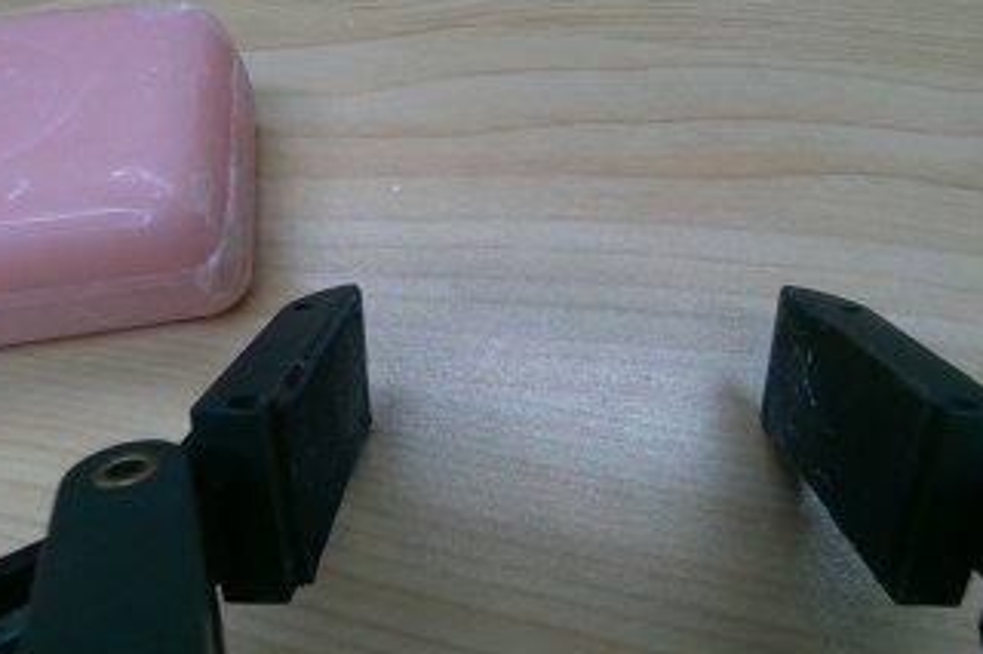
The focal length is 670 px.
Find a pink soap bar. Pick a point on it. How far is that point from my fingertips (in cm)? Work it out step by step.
Where the fingertips would meet: at (564, 348), depth ≈ 11.2 cm
Pink soap bar: at (59, 124), depth ≈ 10.0 cm
Forward = object depth - fingertip depth = 10.0 - 11.2 = -1.2 cm
Right of the fingertips ≈ -7.7 cm
Down from the fingertips ≈ -3.5 cm
Straight-line distance = √(forward² + right² + down²) = √((-1.2)² + (-7.7)² + (-3.5)²) = 8.5 cm
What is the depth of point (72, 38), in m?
0.109
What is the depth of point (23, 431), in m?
0.106
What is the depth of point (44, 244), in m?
0.094
